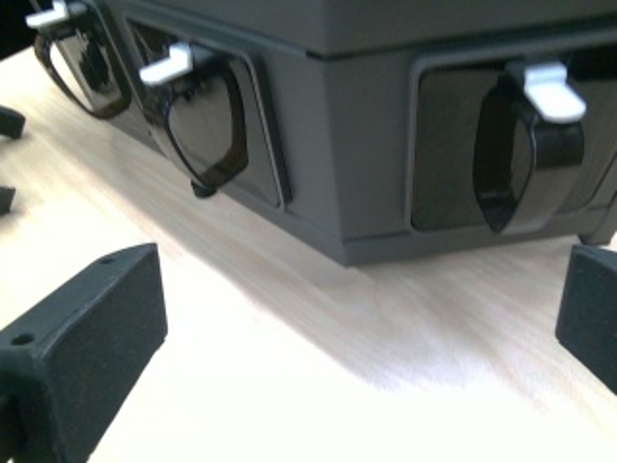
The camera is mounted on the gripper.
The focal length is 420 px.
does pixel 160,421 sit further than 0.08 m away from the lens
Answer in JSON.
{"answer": true}
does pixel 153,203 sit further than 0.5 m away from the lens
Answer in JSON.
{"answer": false}
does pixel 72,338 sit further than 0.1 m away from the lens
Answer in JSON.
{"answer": false}
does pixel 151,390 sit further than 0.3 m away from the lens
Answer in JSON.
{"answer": false}
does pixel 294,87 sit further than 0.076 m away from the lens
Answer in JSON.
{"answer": true}
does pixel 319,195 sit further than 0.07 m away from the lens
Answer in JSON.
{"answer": true}
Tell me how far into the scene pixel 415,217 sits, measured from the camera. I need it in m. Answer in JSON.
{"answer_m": 0.179}
